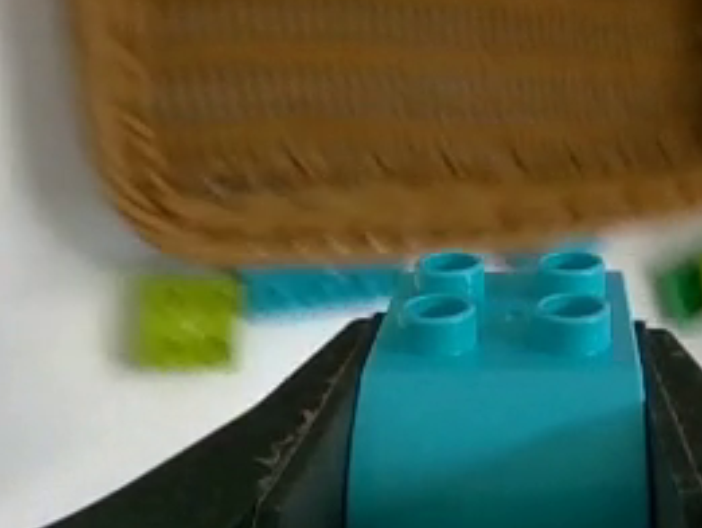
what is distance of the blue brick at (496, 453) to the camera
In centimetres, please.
10.9 centimetres from the camera.
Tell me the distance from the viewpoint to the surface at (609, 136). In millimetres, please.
I'd say 445 millimetres.
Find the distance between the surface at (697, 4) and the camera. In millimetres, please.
Depth: 458 millimetres.
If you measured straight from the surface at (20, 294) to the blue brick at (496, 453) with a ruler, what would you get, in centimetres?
The distance is about 27.8 centimetres.
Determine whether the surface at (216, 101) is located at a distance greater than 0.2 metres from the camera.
Yes.
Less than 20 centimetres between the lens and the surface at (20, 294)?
No.
